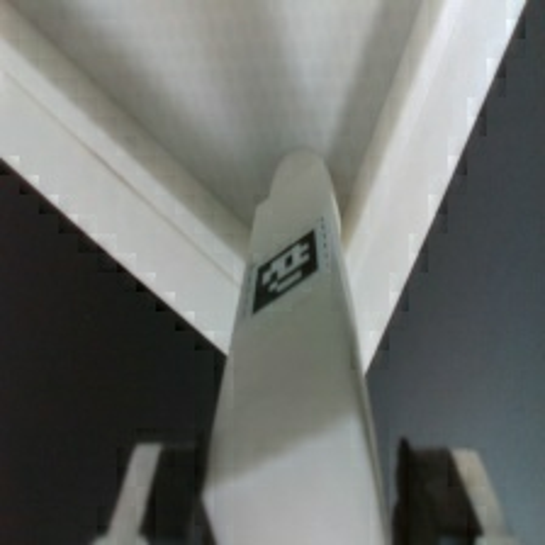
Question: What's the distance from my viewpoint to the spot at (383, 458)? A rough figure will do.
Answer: 9 inches.

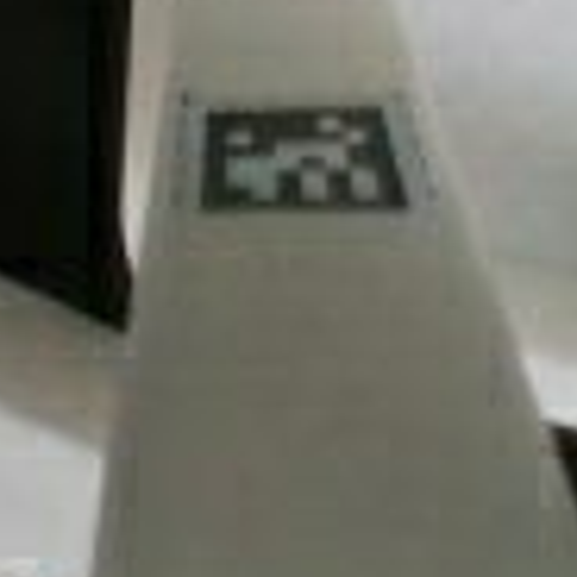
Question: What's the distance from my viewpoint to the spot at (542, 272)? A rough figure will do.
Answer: 8 inches.

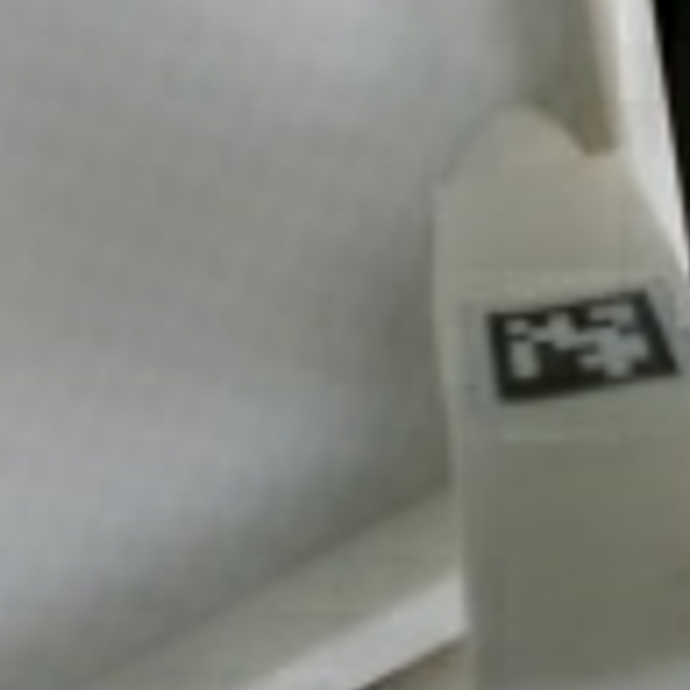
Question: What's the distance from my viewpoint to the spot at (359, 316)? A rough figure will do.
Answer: 8 inches.

